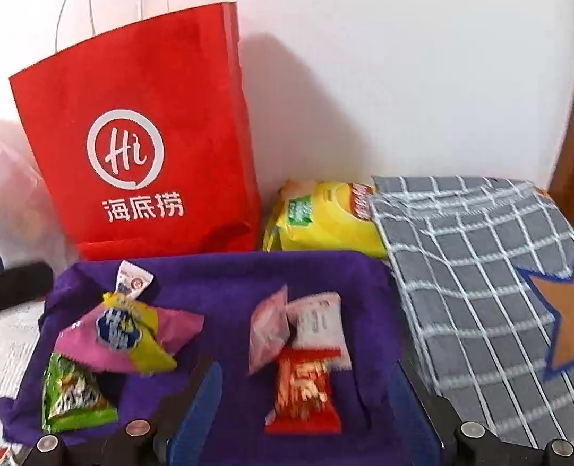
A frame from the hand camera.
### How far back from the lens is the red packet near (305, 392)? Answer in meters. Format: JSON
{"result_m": 0.218}

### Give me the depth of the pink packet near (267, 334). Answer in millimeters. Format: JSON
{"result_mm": 246}

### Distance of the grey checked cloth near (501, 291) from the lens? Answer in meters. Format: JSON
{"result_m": 0.273}

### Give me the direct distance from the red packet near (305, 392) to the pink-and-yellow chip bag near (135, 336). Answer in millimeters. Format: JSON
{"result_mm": 137}

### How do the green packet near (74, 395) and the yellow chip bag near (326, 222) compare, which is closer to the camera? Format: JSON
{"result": "green packet"}

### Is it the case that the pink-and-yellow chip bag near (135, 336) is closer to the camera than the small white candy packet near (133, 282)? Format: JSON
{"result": true}

